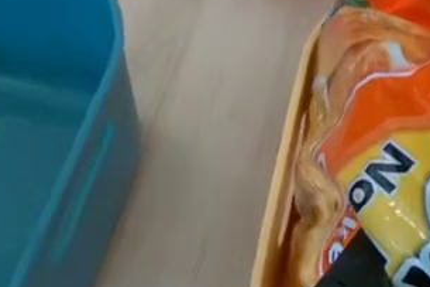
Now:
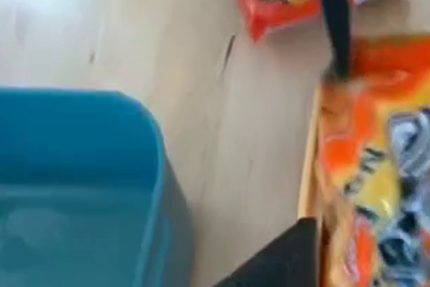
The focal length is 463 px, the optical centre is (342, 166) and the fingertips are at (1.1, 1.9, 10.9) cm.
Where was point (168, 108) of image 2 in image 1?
[135, 8]
